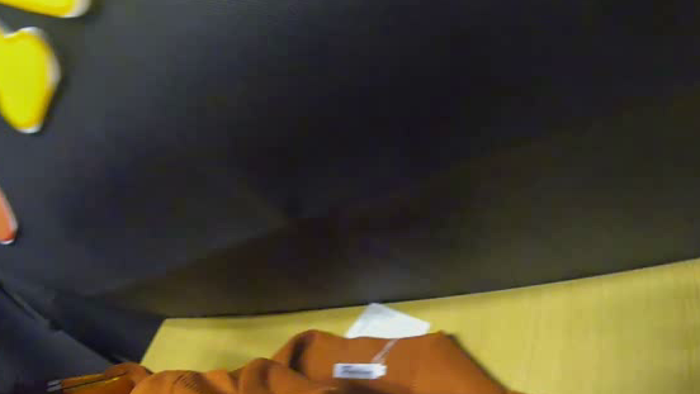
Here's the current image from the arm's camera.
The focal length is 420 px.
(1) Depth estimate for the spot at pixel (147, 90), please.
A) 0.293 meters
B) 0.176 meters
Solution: B)
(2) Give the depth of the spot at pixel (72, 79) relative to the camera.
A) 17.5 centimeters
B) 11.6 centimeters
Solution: A)
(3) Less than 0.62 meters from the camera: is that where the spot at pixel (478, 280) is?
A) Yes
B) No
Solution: A)
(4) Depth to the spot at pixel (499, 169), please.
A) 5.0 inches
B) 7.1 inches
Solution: B)
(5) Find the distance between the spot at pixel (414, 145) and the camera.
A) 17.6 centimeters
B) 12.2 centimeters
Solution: A)
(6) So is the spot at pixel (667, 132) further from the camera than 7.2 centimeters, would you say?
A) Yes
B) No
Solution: A)
